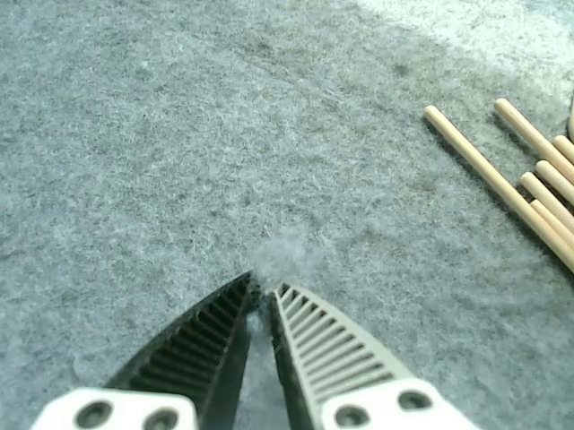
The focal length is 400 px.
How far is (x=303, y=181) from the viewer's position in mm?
176

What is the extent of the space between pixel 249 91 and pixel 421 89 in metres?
0.081

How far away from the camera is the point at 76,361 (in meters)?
0.152

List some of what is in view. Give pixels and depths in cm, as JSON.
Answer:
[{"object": "loose chopsticks", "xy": [535, 186], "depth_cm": 17.3}]

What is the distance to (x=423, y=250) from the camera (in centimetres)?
16.7

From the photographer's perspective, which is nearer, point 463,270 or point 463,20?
point 463,270

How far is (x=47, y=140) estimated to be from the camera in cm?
18.2

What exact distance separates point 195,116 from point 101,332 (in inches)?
3.94

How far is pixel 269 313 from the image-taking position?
12.5 centimetres

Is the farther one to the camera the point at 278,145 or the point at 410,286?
the point at 278,145

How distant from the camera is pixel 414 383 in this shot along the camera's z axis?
0.080 metres

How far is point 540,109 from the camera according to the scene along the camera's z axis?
0.190m

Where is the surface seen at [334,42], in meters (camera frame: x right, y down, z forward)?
(0.024, -0.086, 0.202)

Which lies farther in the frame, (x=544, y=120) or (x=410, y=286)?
(x=544, y=120)

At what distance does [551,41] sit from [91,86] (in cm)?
22.8

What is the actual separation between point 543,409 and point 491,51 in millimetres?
162

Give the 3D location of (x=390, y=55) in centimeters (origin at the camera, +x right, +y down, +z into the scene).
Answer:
(5.1, -7.8, 19.9)

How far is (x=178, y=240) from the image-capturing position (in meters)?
0.167
